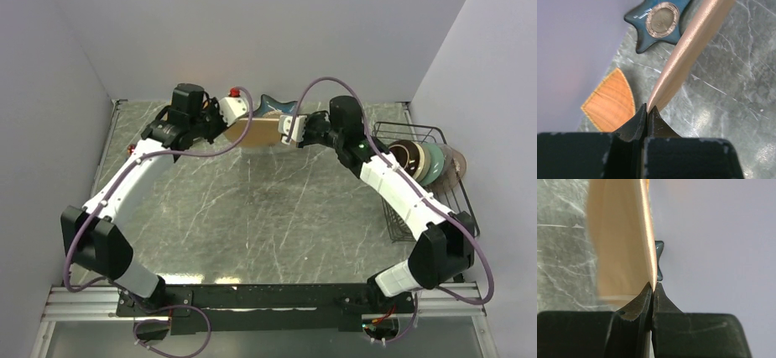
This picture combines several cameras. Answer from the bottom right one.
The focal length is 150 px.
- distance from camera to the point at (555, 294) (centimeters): 31
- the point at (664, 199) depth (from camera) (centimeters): 53
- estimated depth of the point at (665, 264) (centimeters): 56
